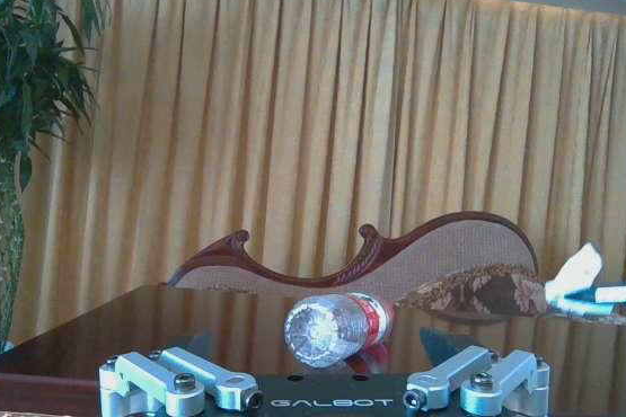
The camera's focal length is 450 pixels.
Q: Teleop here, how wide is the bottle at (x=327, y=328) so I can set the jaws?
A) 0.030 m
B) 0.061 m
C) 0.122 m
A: B) 0.061 m
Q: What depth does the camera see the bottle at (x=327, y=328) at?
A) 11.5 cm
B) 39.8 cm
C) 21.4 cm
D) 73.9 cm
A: B) 39.8 cm
